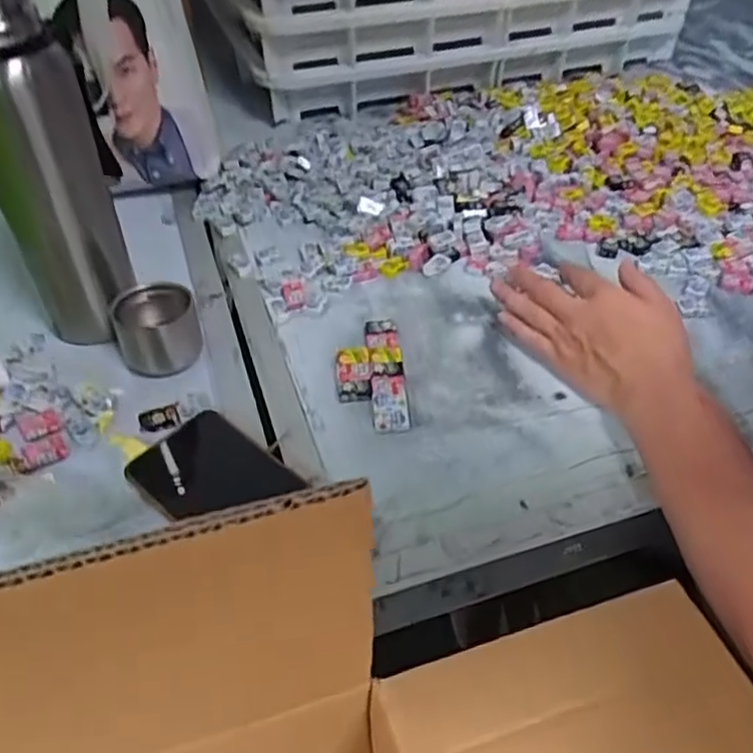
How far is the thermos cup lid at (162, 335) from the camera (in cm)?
52.9
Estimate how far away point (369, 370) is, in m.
0.521
